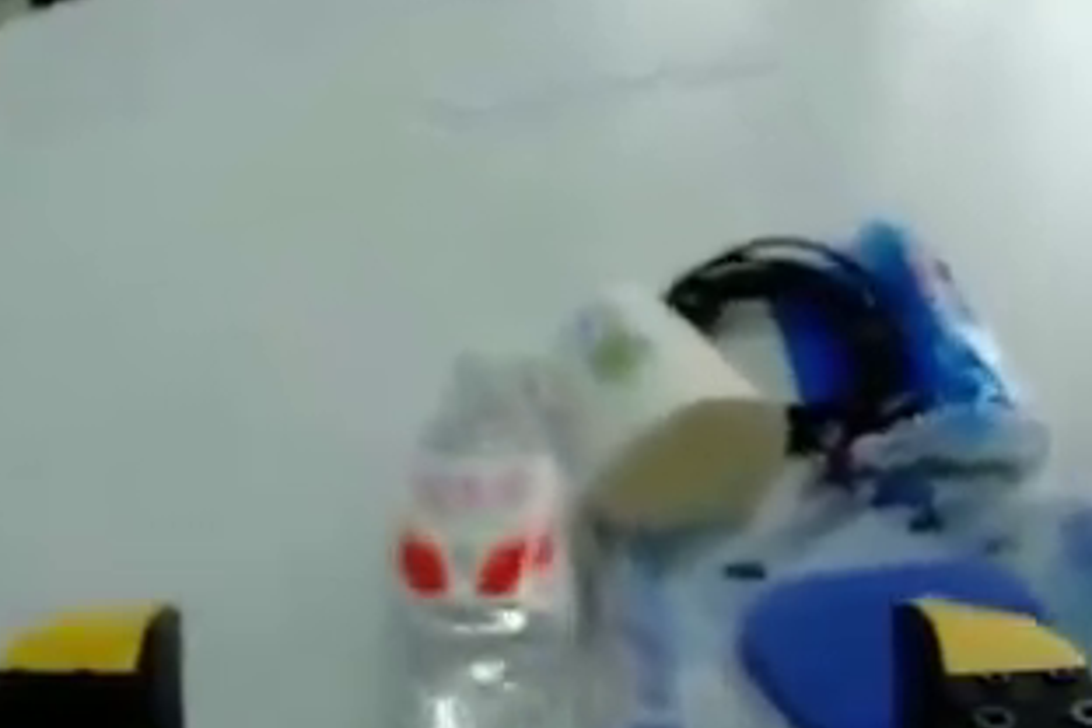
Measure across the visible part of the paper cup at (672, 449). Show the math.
Physical span ≈ 8.8 cm
Edges: (555, 343), (744, 514)
Span in the image = √((744 − 555)² + (514 − 343)²) = 255 px
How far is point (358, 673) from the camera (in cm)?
21.1
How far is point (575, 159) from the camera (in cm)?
44.1
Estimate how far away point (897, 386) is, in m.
0.28
